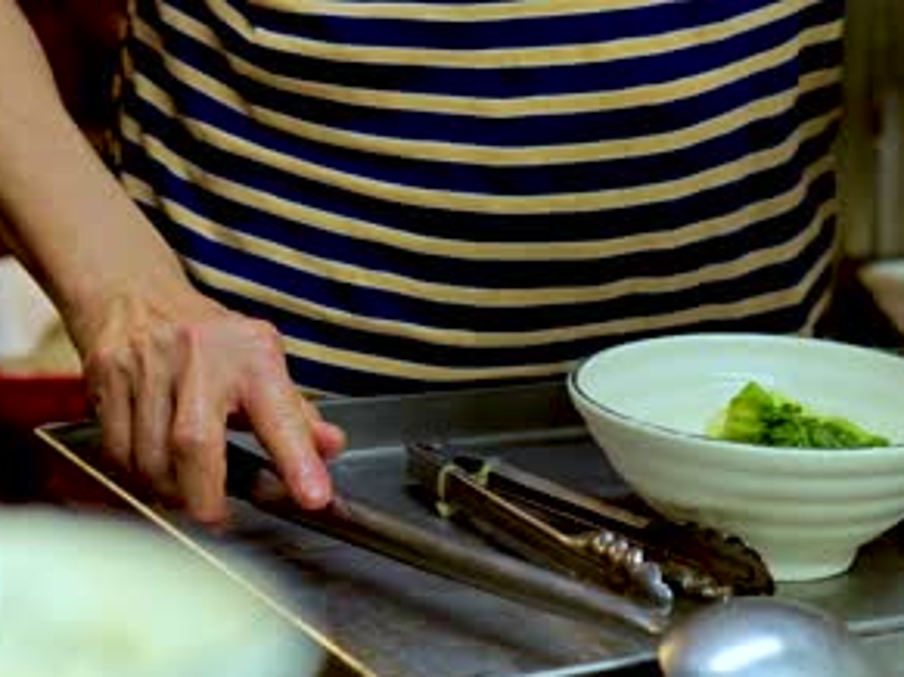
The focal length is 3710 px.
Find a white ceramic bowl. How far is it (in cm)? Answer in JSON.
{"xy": [778, 479], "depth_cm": 178.1}
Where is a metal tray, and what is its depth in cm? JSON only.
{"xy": [532, 653], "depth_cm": 170.0}
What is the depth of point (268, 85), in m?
2.19
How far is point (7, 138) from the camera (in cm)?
202.2
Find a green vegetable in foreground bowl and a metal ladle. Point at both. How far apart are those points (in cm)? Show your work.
Green vegetable in foreground bowl: at (787, 423), depth ~ 185.5 cm
Metal ladle: at (694, 650), depth ~ 156.1 cm
Offset across the image ~ 10.6 cm
Depth offset = 185.5 - 156.1 = 29.4 cm
Distance = sqrt(offset across the image**2 + depth offset**2) = sqrt(10.6**2 + 29.4**2) = 31.3 cm
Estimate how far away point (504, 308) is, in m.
2.24
